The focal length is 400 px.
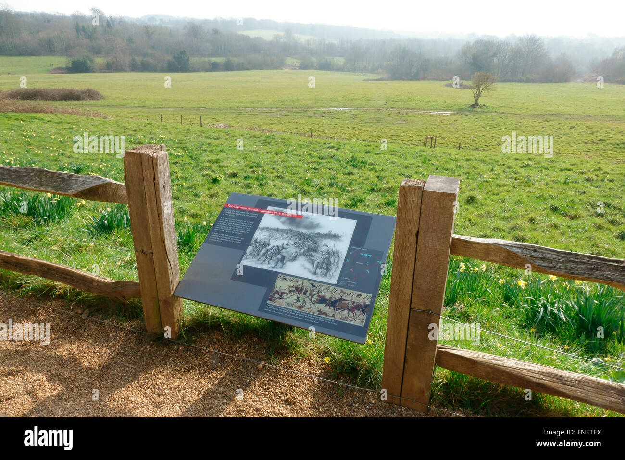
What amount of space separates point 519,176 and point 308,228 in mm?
16835

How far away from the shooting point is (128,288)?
3.45 metres

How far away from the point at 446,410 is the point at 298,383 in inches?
40.5

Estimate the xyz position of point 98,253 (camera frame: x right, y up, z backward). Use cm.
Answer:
(-258, -29, -487)

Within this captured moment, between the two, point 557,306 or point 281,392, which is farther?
point 557,306

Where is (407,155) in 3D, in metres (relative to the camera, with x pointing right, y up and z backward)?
(4.79, 3.73, -20.25)

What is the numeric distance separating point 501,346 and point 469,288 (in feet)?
3.97

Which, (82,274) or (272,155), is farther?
(272,155)

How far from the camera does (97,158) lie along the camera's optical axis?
16.1 m

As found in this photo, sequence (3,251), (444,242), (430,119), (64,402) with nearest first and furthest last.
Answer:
(444,242)
(64,402)
(3,251)
(430,119)

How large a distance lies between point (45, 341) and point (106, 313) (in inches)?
20.3

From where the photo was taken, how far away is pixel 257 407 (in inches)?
108

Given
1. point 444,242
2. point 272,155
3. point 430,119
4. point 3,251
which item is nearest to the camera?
point 444,242

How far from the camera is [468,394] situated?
279cm

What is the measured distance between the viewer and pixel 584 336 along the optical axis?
373cm

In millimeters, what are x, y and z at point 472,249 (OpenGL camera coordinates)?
(959, -120, -2422)

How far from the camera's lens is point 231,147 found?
19438 mm

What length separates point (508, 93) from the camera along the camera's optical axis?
7556 centimetres

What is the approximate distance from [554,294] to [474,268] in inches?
60.6

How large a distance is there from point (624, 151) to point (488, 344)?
3583 cm

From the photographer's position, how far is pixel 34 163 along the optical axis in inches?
501

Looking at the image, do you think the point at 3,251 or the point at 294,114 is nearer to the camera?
the point at 3,251

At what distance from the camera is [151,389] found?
9.61 ft
